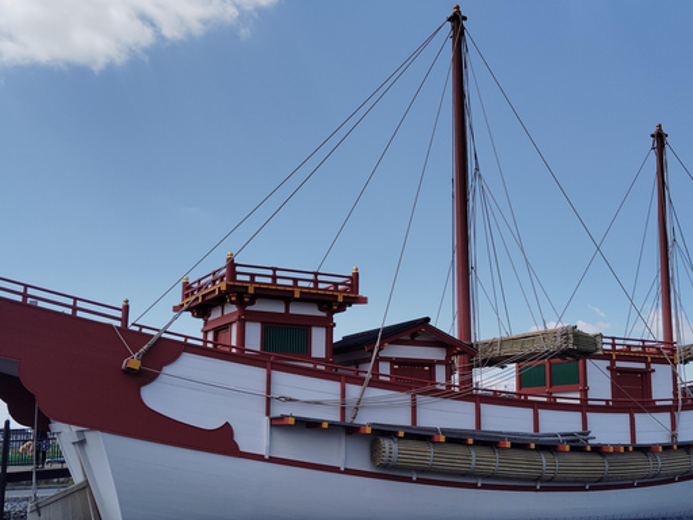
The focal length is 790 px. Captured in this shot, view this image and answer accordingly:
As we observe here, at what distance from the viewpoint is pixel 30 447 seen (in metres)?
25.1

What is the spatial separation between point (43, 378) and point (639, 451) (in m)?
14.4

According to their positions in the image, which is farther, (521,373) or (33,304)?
(521,373)

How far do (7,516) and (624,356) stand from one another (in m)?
19.7

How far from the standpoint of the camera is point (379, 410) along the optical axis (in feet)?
55.1

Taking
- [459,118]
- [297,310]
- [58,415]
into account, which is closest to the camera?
[58,415]

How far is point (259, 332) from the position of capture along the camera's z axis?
57.6ft

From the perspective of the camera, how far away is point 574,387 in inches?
909

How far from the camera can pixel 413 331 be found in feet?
64.4

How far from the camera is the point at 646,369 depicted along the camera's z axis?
2399cm

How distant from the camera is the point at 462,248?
21223 mm

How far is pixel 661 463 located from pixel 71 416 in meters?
14.4

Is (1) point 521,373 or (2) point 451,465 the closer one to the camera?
(2) point 451,465

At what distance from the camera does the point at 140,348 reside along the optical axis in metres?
15.2

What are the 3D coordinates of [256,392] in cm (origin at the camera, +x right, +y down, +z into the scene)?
(-179, 263, 1585)

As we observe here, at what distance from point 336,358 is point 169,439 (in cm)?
614

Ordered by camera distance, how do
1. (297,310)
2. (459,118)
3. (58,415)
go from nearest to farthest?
1. (58,415)
2. (297,310)
3. (459,118)

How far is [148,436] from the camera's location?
584 inches

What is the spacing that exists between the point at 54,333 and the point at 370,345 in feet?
24.0

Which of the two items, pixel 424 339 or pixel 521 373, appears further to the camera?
pixel 521 373

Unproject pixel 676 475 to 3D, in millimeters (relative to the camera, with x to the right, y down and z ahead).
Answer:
(8904, 5840, 20876)

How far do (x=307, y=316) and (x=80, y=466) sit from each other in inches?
238

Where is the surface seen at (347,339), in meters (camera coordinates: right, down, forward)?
(0.03, 2.10, 20.96)
